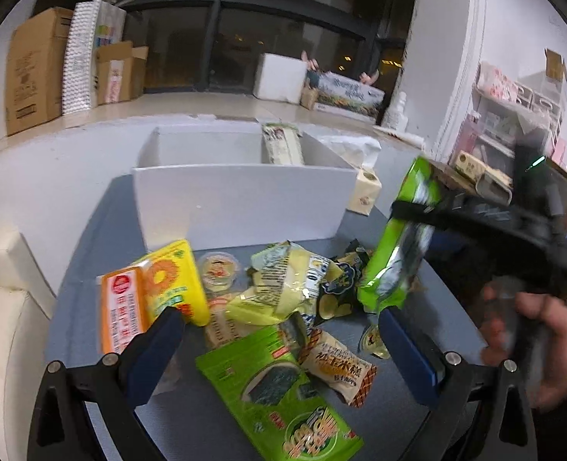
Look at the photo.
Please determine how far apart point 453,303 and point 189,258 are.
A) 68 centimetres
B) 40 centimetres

B)

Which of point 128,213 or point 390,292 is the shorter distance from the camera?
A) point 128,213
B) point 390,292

B)

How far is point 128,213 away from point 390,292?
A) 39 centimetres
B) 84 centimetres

A)

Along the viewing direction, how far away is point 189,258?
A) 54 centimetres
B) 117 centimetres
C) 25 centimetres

C)

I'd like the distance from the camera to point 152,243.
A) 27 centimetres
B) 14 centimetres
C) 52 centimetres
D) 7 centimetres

A)

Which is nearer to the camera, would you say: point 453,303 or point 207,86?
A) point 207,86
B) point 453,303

B)

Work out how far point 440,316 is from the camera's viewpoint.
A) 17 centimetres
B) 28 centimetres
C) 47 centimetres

B)

